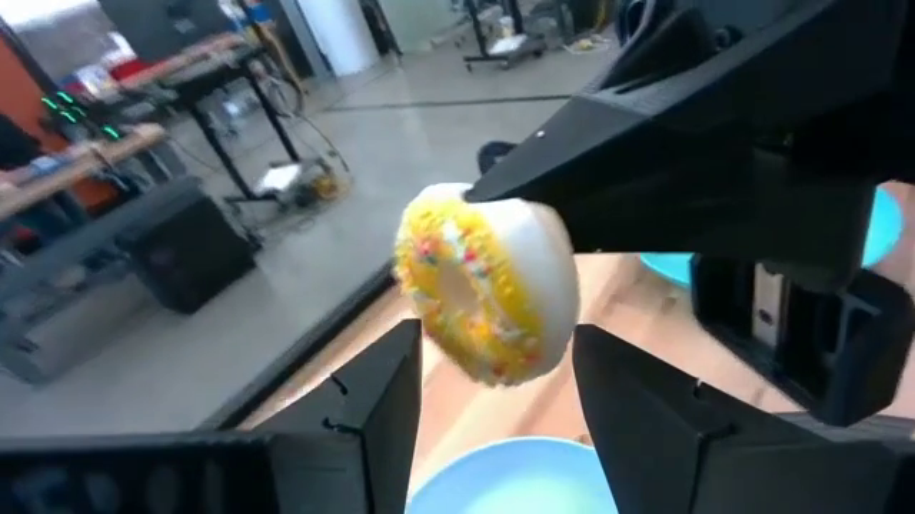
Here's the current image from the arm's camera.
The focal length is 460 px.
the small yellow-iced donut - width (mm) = 41
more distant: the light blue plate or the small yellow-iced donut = light blue plate
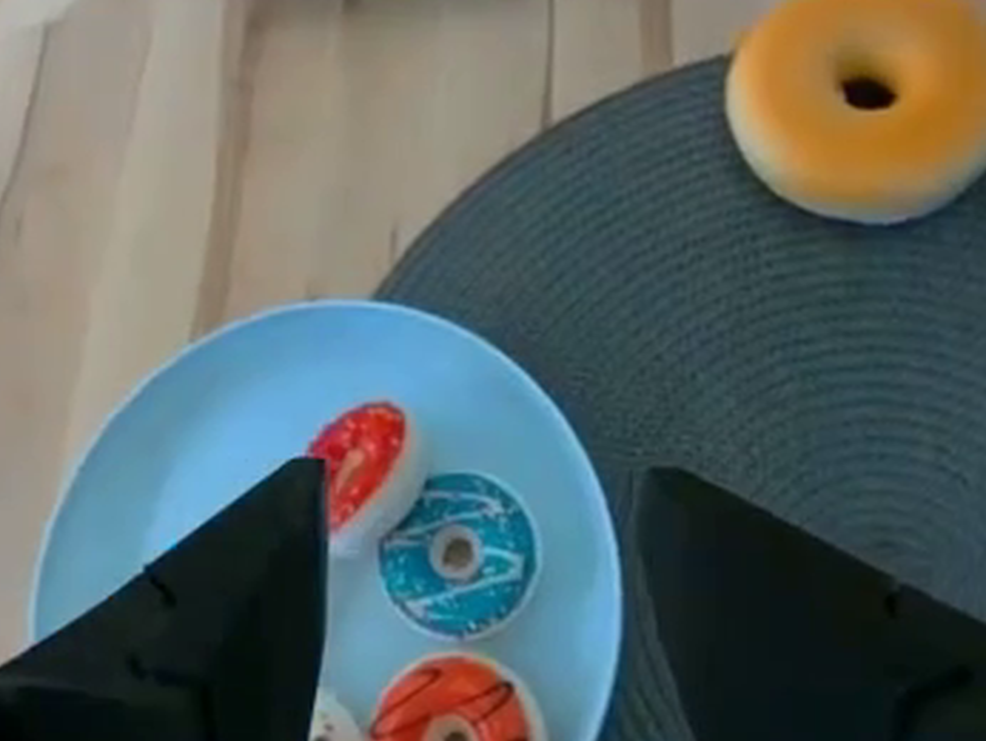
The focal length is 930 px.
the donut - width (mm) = 81
